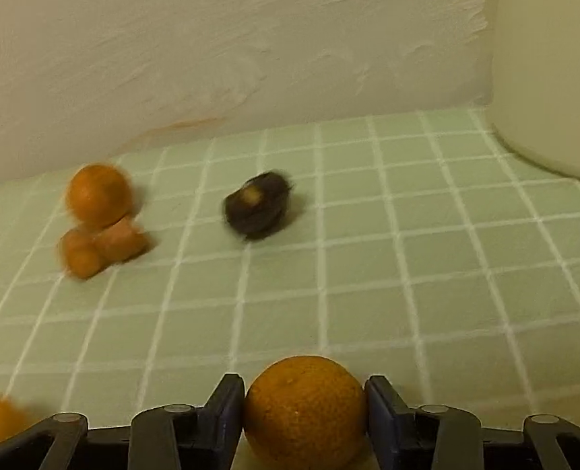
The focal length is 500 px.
Input: Find the distance between the mandarin near (304,414) and the camera. Use a full sentence.
Output: The range from the camera to the mandarin near (304,414) is 0.120 metres.
Input: Which lies at the greater depth: the spot at pixel (332,306) or the spot at pixel (180,415)? Use a full sentence.
Output: Looking at the spot at pixel (332,306) and the spot at pixel (180,415), the one further back is the spot at pixel (332,306).
Input: Is it the spot at pixel (121,436) or the spot at pixel (291,262) that's closer to the camera? Use a full sentence.
Output: Of the spot at pixel (121,436) and the spot at pixel (291,262), nearest the camera position is the spot at pixel (121,436).
